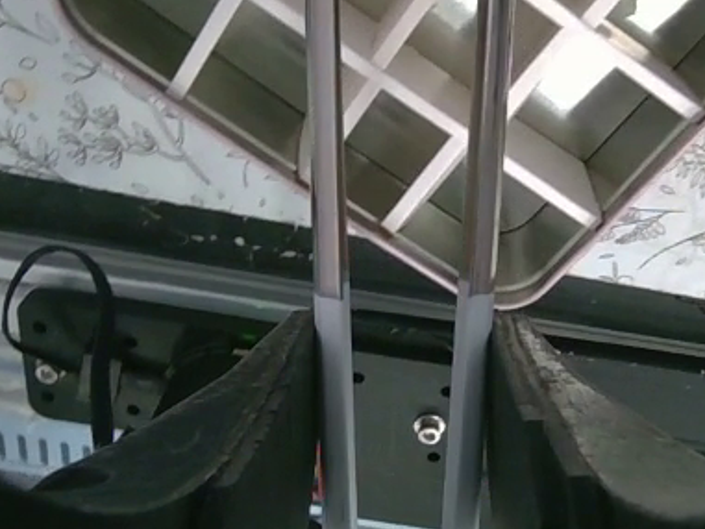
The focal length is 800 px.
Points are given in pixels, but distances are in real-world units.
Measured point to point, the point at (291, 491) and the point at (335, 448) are 3 centimetres apart.
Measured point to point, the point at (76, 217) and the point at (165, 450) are 30 centimetres apart.
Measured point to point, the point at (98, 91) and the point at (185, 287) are 9 centimetres apart.
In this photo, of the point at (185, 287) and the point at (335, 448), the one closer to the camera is the point at (335, 448).
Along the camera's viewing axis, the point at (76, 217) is 36 centimetres out.
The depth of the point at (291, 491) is 9 centimetres.
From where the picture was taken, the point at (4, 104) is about 32 centimetres away.
